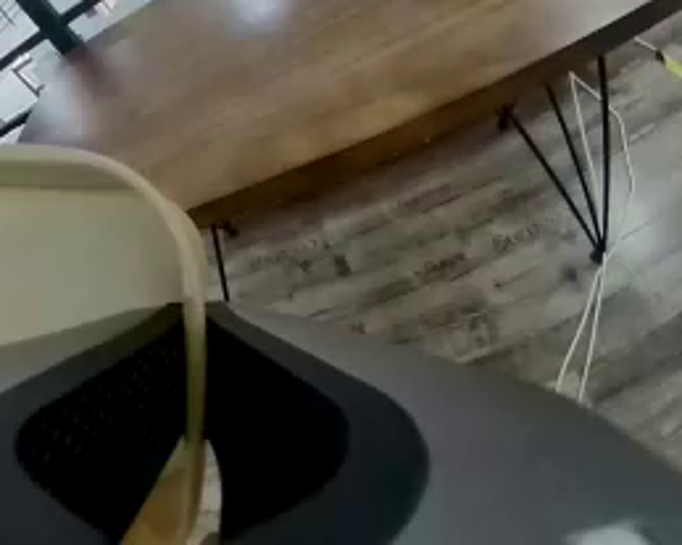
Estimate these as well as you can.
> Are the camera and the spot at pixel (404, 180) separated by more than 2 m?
no
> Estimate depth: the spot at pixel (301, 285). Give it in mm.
1229 mm
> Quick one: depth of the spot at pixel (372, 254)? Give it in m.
1.203 m
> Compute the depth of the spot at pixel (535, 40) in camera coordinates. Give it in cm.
30.0 cm
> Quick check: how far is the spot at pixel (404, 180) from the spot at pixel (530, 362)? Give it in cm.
61.5 cm
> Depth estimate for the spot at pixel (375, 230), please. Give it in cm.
123.1 cm
